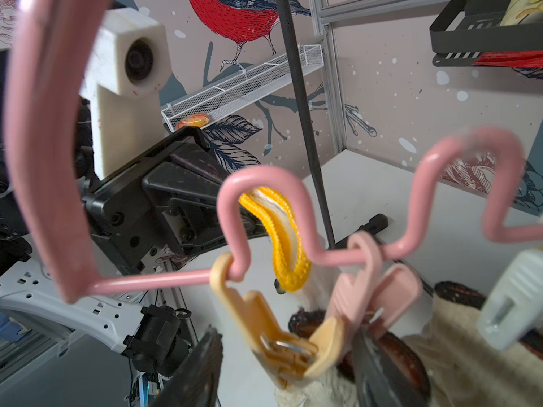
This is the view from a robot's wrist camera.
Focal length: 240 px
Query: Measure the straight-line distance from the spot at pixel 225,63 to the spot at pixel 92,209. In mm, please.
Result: My estimate is 634 millimetres.
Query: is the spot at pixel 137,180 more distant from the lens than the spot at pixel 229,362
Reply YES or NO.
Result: NO
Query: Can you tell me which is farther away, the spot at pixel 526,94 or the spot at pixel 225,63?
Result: The more distant is the spot at pixel 225,63.
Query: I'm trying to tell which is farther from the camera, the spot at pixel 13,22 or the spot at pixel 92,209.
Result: I'd go with the spot at pixel 13,22.
